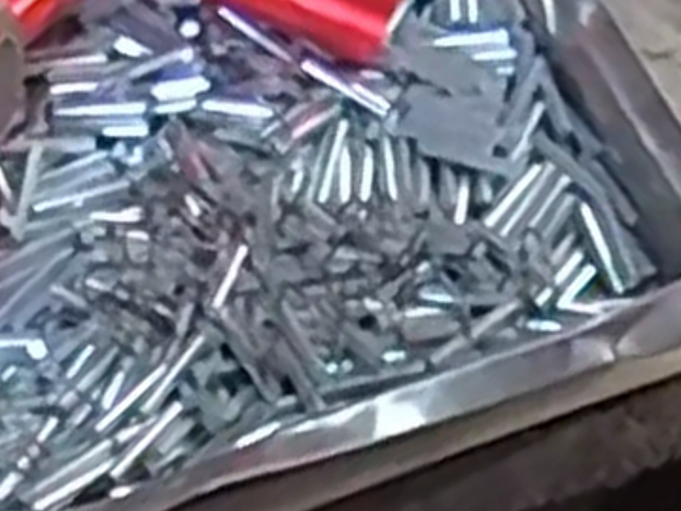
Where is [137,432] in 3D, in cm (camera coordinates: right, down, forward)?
(-5.2, 4.5, 37.4)

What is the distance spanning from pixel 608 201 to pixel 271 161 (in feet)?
0.306

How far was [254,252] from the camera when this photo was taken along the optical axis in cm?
40.5

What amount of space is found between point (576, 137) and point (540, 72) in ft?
0.077

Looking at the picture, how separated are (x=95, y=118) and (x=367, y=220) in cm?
8.2

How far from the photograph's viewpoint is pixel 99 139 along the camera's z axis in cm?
41.4

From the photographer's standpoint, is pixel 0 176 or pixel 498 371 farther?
pixel 0 176

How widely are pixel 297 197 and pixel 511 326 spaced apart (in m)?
0.071

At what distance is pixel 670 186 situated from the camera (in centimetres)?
39.6

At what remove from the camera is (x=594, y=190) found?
417mm

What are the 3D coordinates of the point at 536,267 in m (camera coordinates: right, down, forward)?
(0.052, 0.003, 0.405)

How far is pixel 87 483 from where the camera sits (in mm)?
364

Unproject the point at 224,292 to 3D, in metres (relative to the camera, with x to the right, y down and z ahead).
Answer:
(-0.031, 0.010, 0.397)

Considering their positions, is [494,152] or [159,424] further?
[494,152]

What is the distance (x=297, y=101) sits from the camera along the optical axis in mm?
432

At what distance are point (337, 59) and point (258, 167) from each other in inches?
1.61

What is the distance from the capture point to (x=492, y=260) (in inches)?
15.96

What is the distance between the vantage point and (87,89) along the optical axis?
42.3 cm

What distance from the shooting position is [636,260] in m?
0.406

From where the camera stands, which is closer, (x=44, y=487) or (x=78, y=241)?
(x=44, y=487)

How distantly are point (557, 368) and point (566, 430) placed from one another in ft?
0.081
